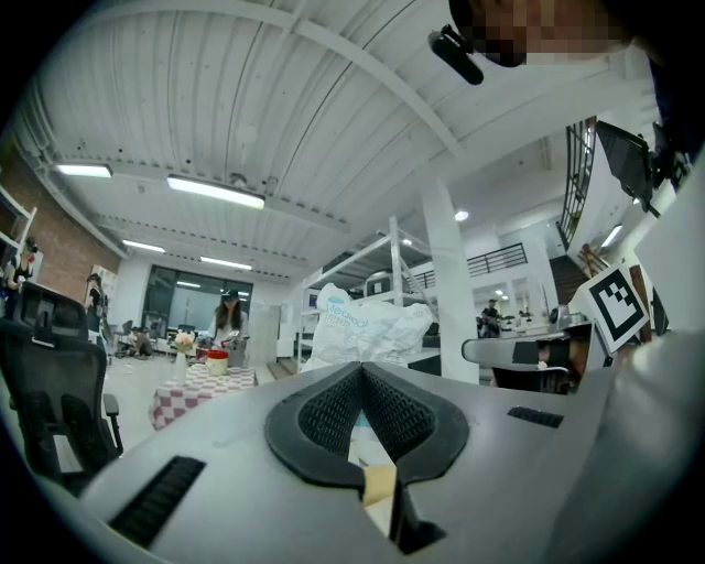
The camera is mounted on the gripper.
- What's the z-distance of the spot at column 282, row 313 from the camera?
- Roughly 16.3 feet
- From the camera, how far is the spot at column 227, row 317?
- Roughly 4.9 feet
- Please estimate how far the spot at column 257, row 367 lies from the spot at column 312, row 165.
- Roughly 16.0 feet
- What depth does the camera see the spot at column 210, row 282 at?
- Roughly 13.4 feet
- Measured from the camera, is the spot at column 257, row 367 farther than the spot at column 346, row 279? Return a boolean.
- True
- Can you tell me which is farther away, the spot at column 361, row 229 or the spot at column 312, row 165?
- The spot at column 361, row 229
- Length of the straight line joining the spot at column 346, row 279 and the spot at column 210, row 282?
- Roughly 15.4 feet
